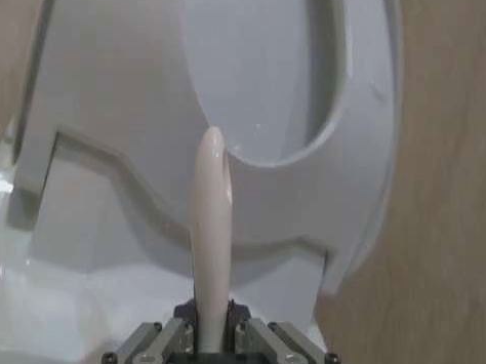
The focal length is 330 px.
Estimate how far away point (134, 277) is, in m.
0.29
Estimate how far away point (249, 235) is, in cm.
31.8
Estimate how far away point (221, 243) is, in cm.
16.3
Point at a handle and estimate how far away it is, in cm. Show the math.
Location: (213, 227)
Edge pixels: (191, 240), (231, 240)
Span in the image = 231 - 191 = 40 px
Physical span ≈ 2.0 cm
Depth = focal length × physical span / span in the image = 330 × 2.0 / 40 = 16.5 cm
